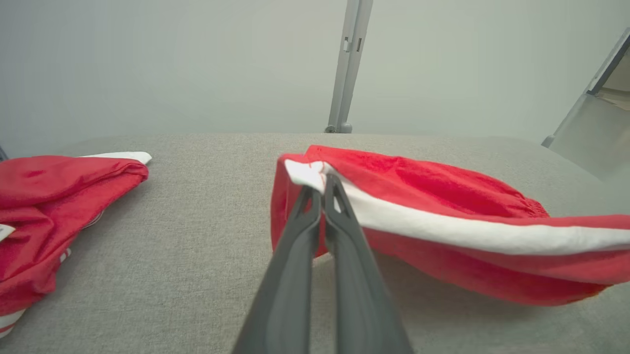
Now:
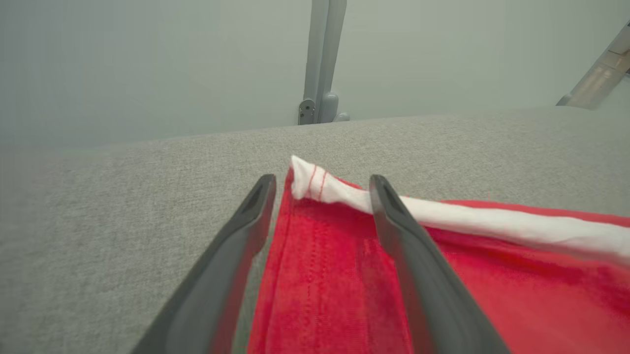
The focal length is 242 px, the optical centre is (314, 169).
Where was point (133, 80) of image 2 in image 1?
[231, 107]
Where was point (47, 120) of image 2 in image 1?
[179, 125]
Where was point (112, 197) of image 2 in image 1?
[251, 144]
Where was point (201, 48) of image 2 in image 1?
[271, 92]
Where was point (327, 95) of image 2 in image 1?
[344, 124]
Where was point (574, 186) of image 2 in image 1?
[450, 163]
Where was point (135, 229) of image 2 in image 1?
[262, 151]
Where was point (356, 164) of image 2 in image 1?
[342, 144]
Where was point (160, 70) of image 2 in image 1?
[246, 103]
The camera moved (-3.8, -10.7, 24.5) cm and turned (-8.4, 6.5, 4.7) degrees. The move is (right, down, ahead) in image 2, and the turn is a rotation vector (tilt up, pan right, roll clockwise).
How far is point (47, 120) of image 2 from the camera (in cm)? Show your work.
Match in image 1: (179, 125)
Lens distortion: too large to triangulate
Estimated depth ~ 37.8 cm
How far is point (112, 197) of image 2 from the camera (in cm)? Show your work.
Match in image 1: (251, 144)
Lens distortion: small
Without the rotation = (251, 144) rotated by (8.4, -6.5, -4.7) degrees = (215, 112)
Shift in x = 215 - 112 = 103 px
Pixels from centre = 215 - 314 = -99 px
Depth = (focal length * move right - pixels from centre * move ahead) / shift = (242 * (-3.8) - (-99) * 24.5) / 103 = (-919.6 - (-2425.5)) / 103 = 1505.9 / 103 = 14.6 cm
